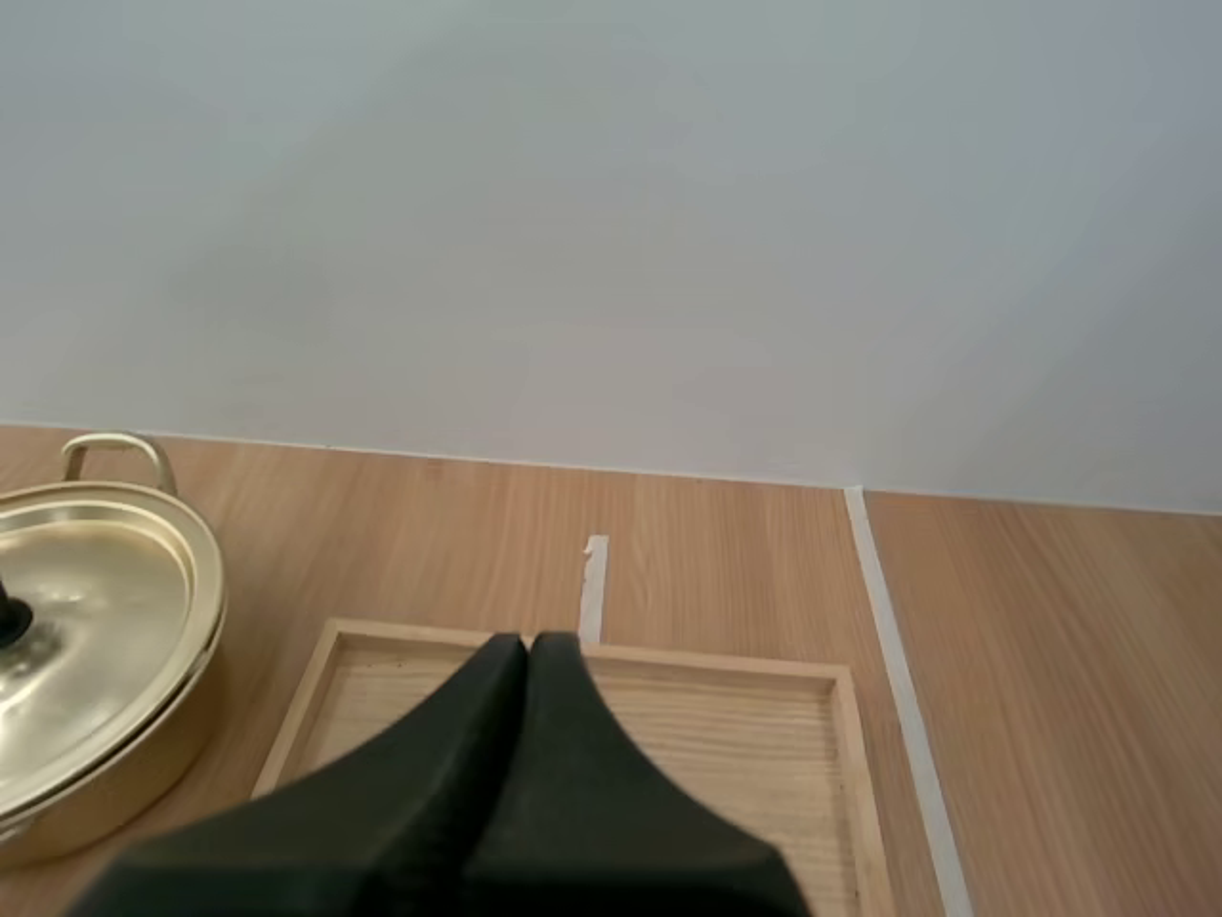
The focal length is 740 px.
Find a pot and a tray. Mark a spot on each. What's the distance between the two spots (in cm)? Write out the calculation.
Pot: at (96, 633), depth ≈ 30.0 cm
Tray: at (802, 673), depth ≈ 35.8 cm
Offset across the image ≈ 30.5 cm
Depth offset = 35.8 - 30.0 = 5.8 cm
Distance = √(offset across the image² + depth offset²) = √(30.5² + 5.8²) = 31.0 cm
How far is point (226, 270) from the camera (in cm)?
40.7
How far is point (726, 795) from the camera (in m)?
0.328
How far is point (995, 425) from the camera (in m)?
0.444
